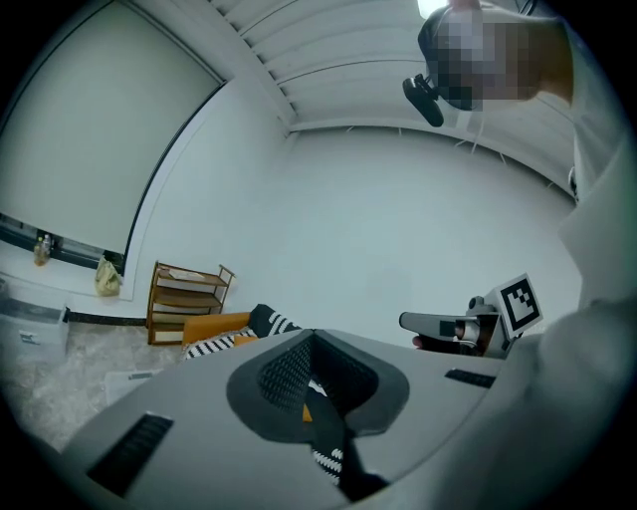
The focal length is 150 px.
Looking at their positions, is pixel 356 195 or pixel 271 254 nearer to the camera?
pixel 356 195

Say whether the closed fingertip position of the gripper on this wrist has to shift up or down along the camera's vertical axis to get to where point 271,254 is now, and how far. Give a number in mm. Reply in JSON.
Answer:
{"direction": "up", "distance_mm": 64}

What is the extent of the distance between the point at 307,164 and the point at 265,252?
1127mm

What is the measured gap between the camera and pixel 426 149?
1.156 metres

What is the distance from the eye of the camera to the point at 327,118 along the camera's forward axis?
1516 millimetres

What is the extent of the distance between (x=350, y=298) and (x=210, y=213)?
5.082 ft

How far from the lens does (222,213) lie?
142.5 centimetres

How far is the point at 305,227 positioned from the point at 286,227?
0.702 ft

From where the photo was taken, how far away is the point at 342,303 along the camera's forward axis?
3.771 ft

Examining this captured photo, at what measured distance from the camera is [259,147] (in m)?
1.529

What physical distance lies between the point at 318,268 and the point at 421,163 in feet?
4.603

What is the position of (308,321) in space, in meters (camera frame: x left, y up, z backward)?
(0.082, -0.552, -1.204)

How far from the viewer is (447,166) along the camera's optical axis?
3.451 feet

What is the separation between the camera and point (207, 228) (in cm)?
132.7

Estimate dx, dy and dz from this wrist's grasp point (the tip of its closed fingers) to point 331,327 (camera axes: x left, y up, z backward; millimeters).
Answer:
(-104, -518, -1021)

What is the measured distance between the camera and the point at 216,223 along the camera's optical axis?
1.400m

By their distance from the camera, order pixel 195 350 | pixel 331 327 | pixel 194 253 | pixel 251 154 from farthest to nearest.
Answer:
pixel 251 154 → pixel 194 253 → pixel 331 327 → pixel 195 350

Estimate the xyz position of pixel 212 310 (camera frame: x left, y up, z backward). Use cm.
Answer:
(121.6, -63.4, -148.4)

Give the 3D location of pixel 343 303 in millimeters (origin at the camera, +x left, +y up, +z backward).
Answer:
(-205, -377, -1148)

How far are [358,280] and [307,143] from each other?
1827 mm

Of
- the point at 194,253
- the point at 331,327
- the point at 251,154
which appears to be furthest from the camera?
the point at 251,154

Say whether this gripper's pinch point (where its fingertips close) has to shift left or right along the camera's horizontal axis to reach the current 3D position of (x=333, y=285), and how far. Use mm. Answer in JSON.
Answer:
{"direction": "right", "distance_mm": 123}

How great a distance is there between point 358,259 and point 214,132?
179.0 centimetres

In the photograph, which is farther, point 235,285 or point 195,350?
point 235,285

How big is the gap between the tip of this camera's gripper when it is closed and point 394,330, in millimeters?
1140

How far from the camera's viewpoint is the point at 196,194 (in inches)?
44.52

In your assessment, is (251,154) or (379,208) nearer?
(379,208)
